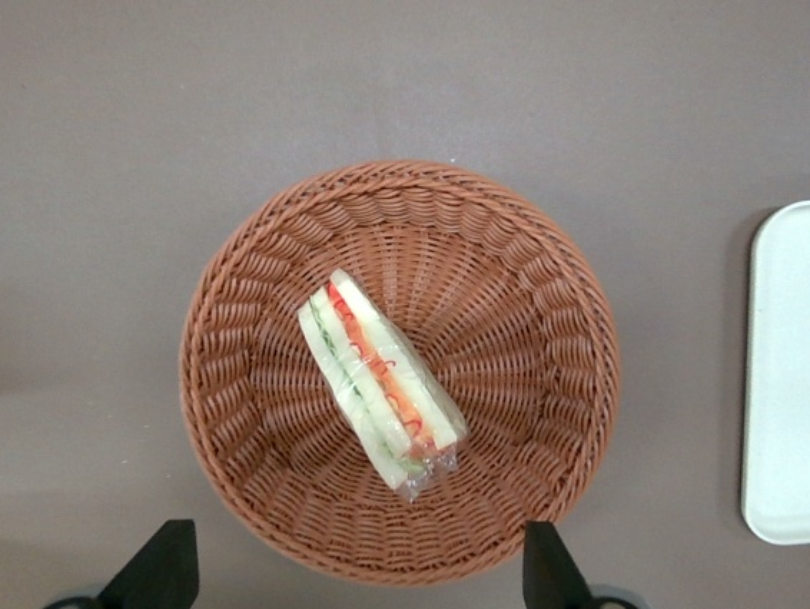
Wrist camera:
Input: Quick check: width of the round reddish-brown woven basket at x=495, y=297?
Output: Roughly 28.8 cm
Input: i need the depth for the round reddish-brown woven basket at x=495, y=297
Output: Roughly 39.5 cm
